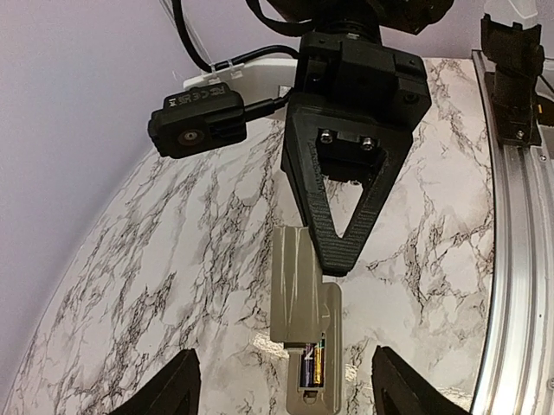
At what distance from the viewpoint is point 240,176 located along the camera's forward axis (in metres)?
0.46

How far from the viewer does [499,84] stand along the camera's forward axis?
0.32 metres

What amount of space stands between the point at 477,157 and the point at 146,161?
65.9 cm

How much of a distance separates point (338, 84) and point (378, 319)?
21.7cm

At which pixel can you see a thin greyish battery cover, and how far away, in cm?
(299, 286), 13.1 cm

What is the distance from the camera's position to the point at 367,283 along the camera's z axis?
0.933ft

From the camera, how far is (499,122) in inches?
12.75

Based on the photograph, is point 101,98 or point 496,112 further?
point 101,98

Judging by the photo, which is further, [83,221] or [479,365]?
[83,221]

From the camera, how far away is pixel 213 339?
306mm

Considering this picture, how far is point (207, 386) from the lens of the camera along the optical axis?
272 millimetres

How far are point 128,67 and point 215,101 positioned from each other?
0.66 metres

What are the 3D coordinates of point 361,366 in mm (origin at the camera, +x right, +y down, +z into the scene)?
(72, 140, 236)

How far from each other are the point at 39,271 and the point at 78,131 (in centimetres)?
32.2

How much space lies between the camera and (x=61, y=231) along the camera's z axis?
51.8 cm

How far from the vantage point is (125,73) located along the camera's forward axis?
23.50 inches

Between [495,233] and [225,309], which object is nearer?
[495,233]

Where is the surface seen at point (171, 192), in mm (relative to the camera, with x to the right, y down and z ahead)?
(-203, -39, 511)
